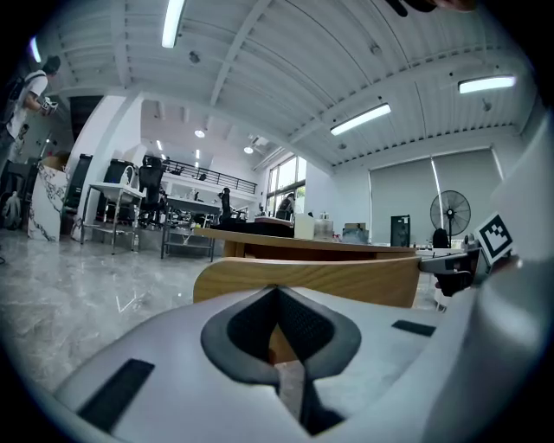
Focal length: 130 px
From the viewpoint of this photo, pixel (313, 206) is 4.69 metres away.
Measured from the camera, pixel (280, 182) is 6.90 metres away.
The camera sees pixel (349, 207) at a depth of 3.60 metres.
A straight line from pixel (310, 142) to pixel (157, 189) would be 3.54 metres long.
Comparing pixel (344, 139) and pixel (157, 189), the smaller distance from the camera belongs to pixel (157, 189).
